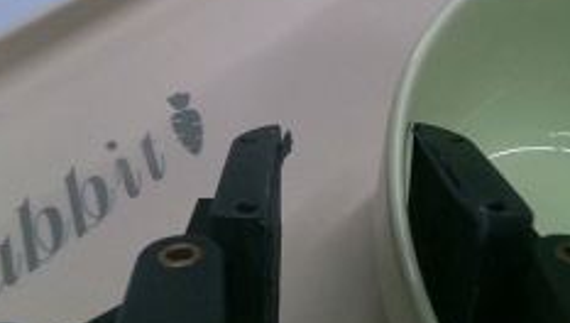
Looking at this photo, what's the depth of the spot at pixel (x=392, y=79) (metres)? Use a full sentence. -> From where the picture was taken, the spot at pixel (x=392, y=79) is about 0.168 m away.
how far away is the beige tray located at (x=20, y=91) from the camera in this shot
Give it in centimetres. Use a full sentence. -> From the viewpoint of this photo, the beige tray located at (x=20, y=91) is 14.9 cm away.
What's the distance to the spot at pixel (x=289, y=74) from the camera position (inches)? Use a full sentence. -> The estimated depth of the spot at pixel (x=289, y=74) from the camera is 6.4 in.
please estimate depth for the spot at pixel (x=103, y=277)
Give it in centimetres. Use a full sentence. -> From where the picture was taken, the spot at pixel (x=103, y=277) is about 13.3 cm away.
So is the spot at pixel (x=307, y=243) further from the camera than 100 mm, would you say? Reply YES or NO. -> YES.
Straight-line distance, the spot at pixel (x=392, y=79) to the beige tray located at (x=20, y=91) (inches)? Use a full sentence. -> A straight line from the spot at pixel (x=392, y=79) to the beige tray located at (x=20, y=91) would be 4.3 in long.
